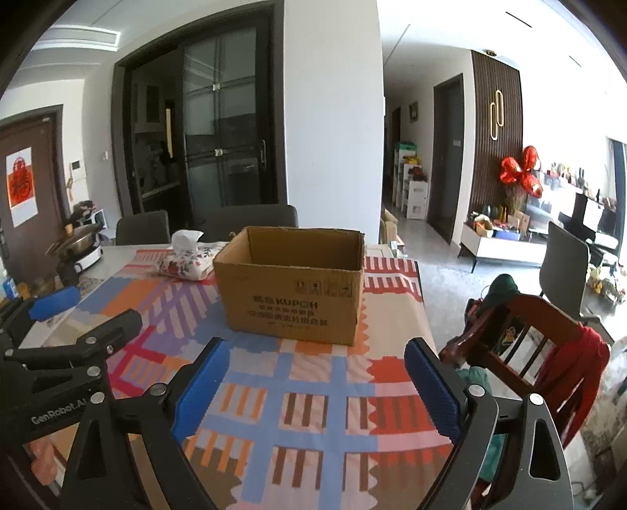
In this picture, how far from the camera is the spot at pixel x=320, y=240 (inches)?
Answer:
18.2 in
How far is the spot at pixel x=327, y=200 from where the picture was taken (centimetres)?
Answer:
149.1 cm
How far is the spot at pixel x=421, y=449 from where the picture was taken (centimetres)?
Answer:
22.2 cm
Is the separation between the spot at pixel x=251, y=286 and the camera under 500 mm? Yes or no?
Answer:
yes
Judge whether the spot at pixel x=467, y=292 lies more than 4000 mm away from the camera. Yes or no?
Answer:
no
